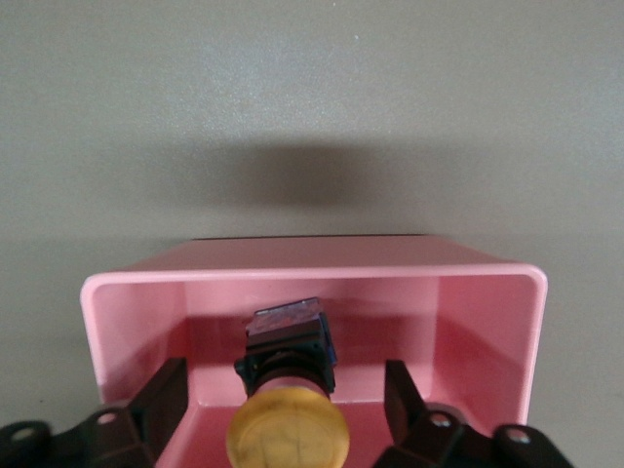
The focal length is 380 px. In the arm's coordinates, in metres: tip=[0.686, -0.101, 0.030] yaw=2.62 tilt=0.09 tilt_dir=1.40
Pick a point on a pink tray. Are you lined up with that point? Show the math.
Pink tray: pixel (441, 306)
Spot straight below the gripper: (289, 372)
Gap right in the picture ≈ 0.076 m
Gap up in the picture ≈ 0.017 m
Picture right, in the arm's axes = (cos(yaw), sin(yaw)) = (cos(2.62), sin(2.62)) = (-0.867, 0.498)
Picture up, in the arm's axes = (-sin(yaw), cos(yaw)) = (-0.498, -0.867)
Move = gap right · picture right + gap up · picture up = 0.076 · (-0.867, 0.498) + 0.017 · (-0.498, -0.867) = (-0.074, 0.023) m
Target = tip + move = (0.686, -0.101) + (-0.074, 0.023) = (0.612, -0.078) m
Distance to move = √((-0.074)² + 0.023²) = 0.077 m
Lined up (within 0.02 m)? 0.077 ≥ 0.02, so no
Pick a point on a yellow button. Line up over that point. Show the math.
Yellow button: pixel (287, 426)
Spot straight below the gripper: (289, 372)
Gap right in the picture ≈ 0.001 m
Gap up in the picture ≈ 0.013 m (measured parallel to the ground, though from here the point appears below the landing spot)
Picture right, in the arm's axes = (cos(yaw), sin(yaw)) = (cos(2.62), sin(2.62)) = (-0.867, 0.498)
Picture up, in the arm's axes = (-sin(yaw), cos(yaw)) = (-0.498, -0.867)
Move = gap right · picture right + gap up · picture up = 0.001 · (-0.867, 0.498) + 0.013 · (-0.498, -0.867) = (-0.007, -0.011) m
Target = tip + move = (0.686, -0.101) + (-0.007, -0.011) = (0.679, -0.112) m
Distance to move = √((-0.007)² + (-0.011)²) = 0.013 m
Lined up to begin with (within 0.02 m)? 0.013 < 0.02, so yes
